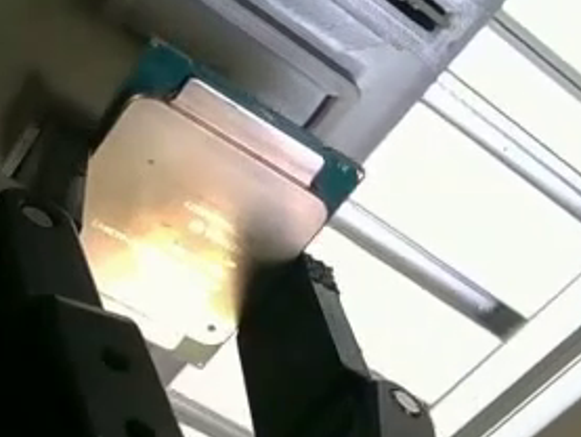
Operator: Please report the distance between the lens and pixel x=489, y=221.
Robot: 0.233m.
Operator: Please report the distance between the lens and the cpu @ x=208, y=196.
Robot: 0.142m.
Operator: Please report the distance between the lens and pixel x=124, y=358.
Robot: 0.085m.
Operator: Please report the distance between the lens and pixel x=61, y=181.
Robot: 0.126m.
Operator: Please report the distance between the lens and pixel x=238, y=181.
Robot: 0.142m.
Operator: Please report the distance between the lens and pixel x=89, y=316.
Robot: 0.089m.
